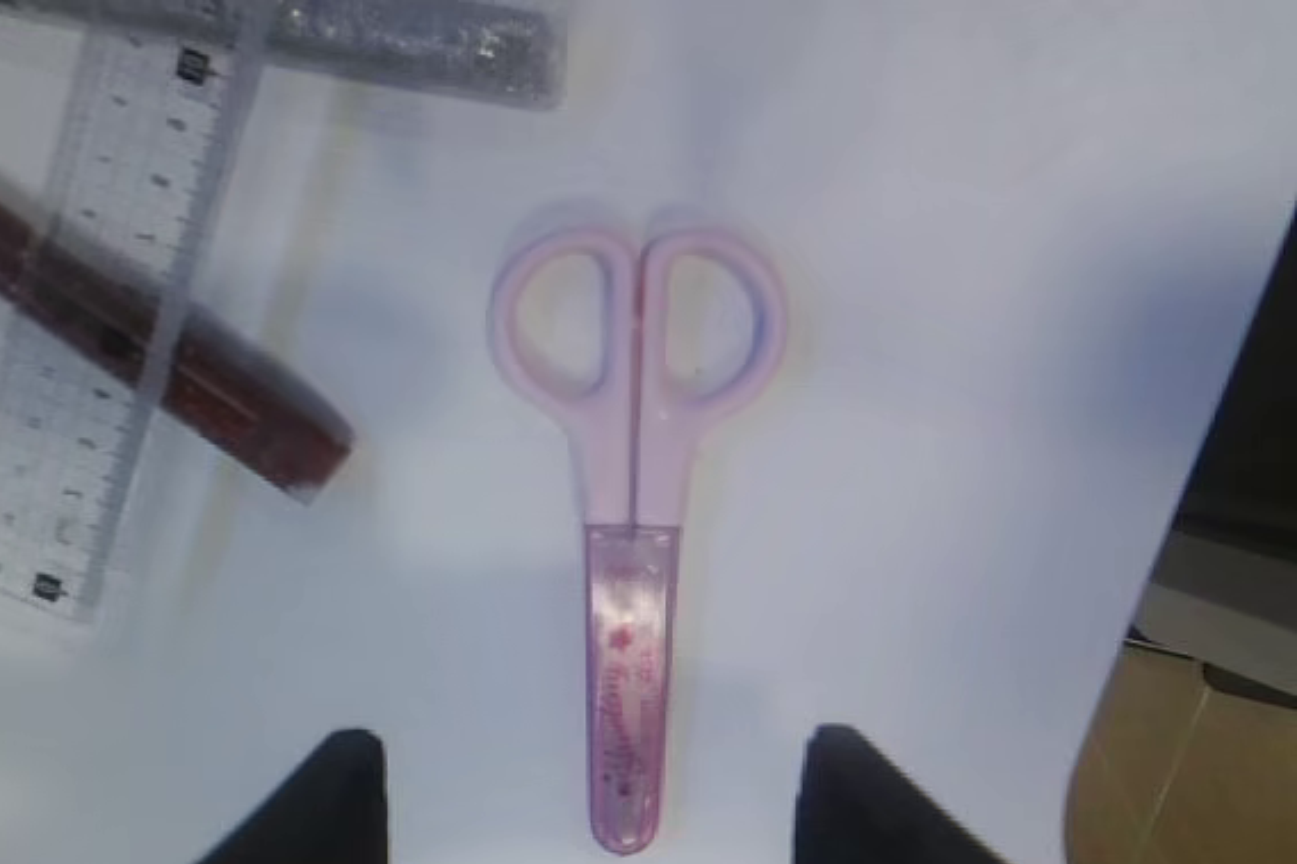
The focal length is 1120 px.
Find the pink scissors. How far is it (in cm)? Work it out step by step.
Pixel: (632, 536)
Edges: (628, 853), (639, 252)
Span in the image = √((639 − 628)² + (853 − 252)²) = 601 px
Actual span ≈ 12.0 cm
Distance = focal length × actual span / span in the image = 1120 × 12.0 / 601 = 22.4 cm
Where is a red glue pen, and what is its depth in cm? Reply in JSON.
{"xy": [87, 308], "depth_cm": 21.0}
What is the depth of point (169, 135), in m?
0.198
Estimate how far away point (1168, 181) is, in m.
0.192
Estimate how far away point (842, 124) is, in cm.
19.6
